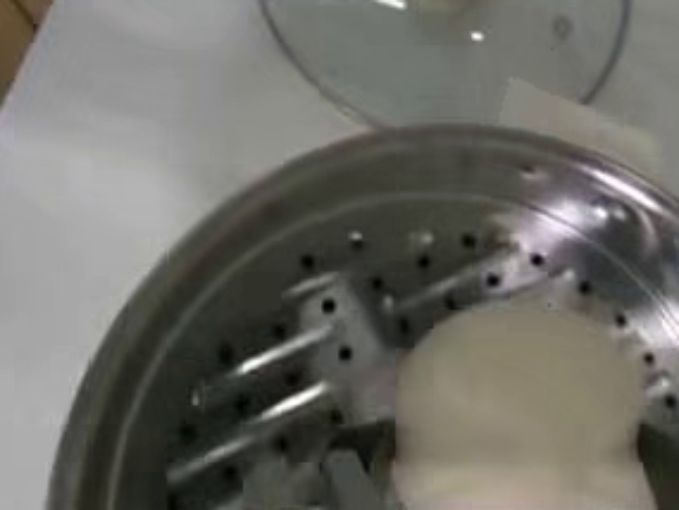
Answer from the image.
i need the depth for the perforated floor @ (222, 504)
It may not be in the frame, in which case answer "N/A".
13.3 inches

